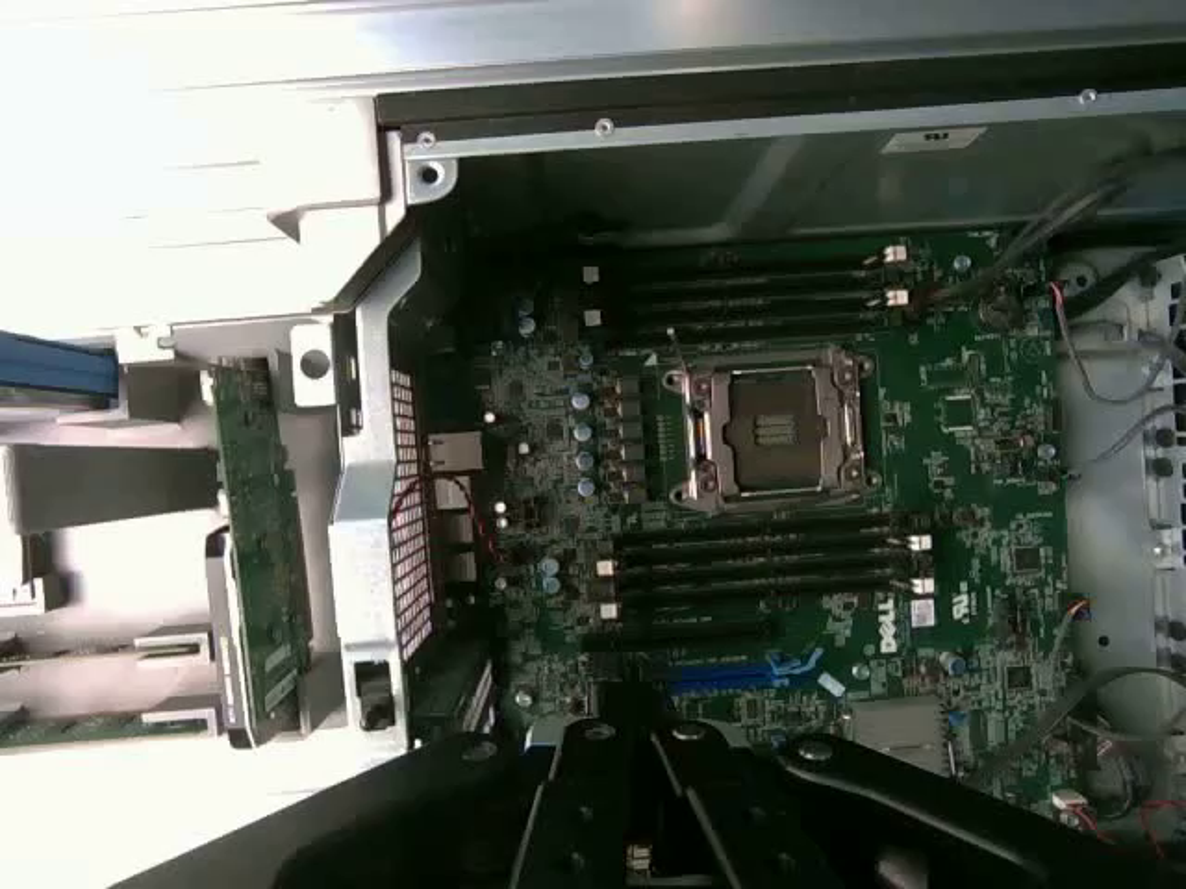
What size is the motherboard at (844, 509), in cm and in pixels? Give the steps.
Real span ≈ 28.7 cm
Opposite edges: (478, 530), (1063, 498)
Span in the image = √((1063 - 478)² + (530 - 498)²) = 586 px
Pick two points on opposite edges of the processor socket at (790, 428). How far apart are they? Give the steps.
Real span ≈ 8.4 cm
Opposite edges: (686, 435), (860, 424)
Span in the image = √((860 - 686)² + (435 - 424)²) = 174 px
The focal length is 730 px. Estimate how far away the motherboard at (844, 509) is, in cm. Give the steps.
Distance from the camera = focal length × real span / span in the image = 730 × 28.7 / 586 = 35.8 cm
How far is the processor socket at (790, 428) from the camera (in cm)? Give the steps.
Distance from the camera = focal length × real span / span in the image = 730 × 8.4 / 174 = 35.2 cm
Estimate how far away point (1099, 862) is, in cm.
7.5
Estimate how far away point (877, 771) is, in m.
0.10
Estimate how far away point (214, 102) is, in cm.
20.1
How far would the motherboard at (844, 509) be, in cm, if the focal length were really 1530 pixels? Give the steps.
Distance from the camera = focal length × real span / span in the image = 1530 × 28.7 / 586 = 74.9 cm
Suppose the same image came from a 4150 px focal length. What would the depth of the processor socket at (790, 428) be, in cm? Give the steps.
Distance from the camera = focal length × real span / span in the image = 4150 × 8.4 / 174 = 200.3 cm
